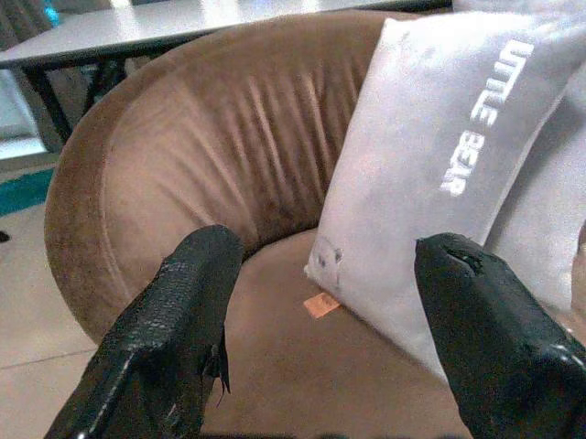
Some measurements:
### Taking depth into account, what's the distance between pixel <471, 405> and the small orange tag at <320, 305>?
Best guess: 0.512 meters.

### What's the depth to pixel <344, 238>?
It's about 0.499 meters away.

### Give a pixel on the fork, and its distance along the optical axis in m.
I can't tell, because I don't see any fork.

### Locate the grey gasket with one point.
The camera can't see the grey gasket from here.

### Find the distance between pixel <289, 354> and the camera.
0.522 meters from the camera.

